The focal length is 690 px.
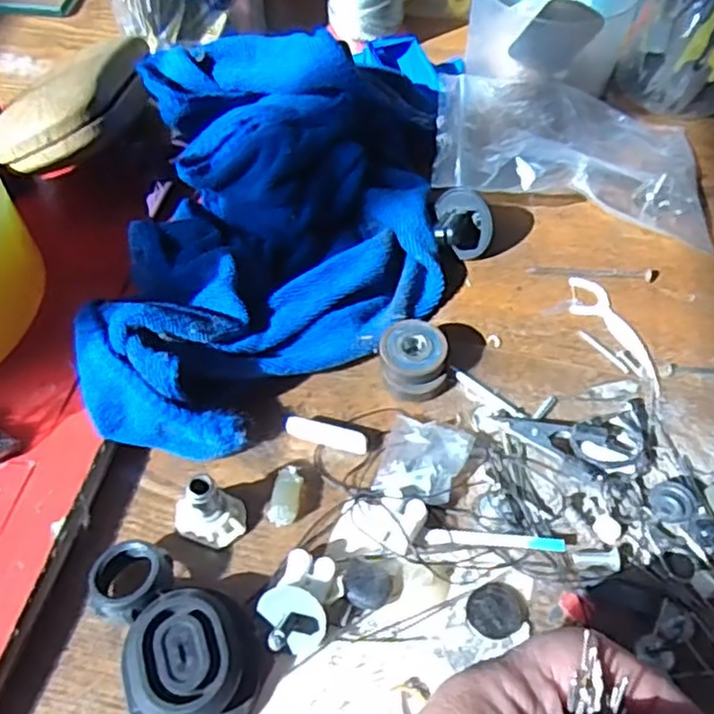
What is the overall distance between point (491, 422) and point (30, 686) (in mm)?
197

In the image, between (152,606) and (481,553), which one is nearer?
(152,606)

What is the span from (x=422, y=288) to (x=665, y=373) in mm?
119

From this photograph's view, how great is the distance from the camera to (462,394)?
1.014 ft

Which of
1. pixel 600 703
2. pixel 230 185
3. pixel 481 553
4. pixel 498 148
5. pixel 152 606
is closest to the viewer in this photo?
pixel 600 703

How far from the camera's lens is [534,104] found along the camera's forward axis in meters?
0.40

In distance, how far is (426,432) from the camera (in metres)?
0.29

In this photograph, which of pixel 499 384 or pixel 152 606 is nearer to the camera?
pixel 152 606

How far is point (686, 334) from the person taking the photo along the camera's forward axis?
332 millimetres

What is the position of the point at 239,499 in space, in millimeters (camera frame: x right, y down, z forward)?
(-47, 57, 278)

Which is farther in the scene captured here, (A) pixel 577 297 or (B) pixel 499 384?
(A) pixel 577 297

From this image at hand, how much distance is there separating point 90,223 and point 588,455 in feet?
0.89

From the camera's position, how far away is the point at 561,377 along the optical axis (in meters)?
0.31

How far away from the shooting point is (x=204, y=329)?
280mm

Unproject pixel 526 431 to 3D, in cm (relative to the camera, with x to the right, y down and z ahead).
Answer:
(7.1, 3.1, 28.8)

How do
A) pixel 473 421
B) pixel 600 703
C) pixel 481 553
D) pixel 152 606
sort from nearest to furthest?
pixel 600 703, pixel 152 606, pixel 481 553, pixel 473 421

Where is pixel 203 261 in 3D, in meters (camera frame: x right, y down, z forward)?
(-0.066, -0.041, 0.296)

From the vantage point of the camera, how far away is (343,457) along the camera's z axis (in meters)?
0.29

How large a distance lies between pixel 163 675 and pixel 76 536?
0.219ft

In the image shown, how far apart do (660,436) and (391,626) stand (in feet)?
0.46

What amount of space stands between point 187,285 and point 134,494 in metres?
0.09

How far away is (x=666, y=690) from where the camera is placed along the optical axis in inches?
7.09

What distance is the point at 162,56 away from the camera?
348mm
